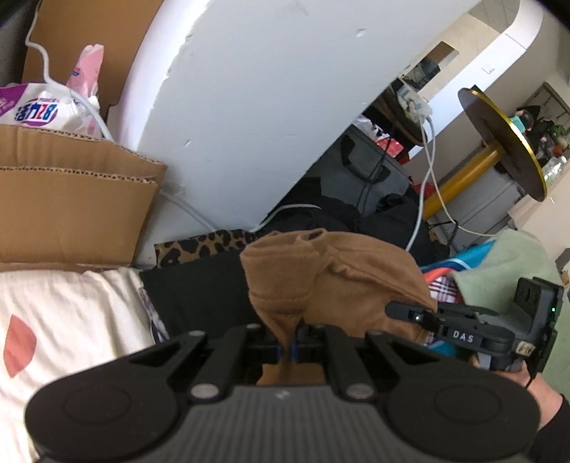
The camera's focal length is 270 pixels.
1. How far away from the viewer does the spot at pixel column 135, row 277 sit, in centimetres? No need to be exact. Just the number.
34
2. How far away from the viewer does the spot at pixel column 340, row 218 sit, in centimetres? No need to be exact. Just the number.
63
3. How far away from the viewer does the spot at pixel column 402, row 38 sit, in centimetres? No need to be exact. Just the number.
21
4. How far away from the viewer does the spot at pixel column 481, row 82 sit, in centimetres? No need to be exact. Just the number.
131
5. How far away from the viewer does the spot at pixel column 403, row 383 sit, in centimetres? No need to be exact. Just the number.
6
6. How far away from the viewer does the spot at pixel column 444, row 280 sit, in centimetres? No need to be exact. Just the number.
34
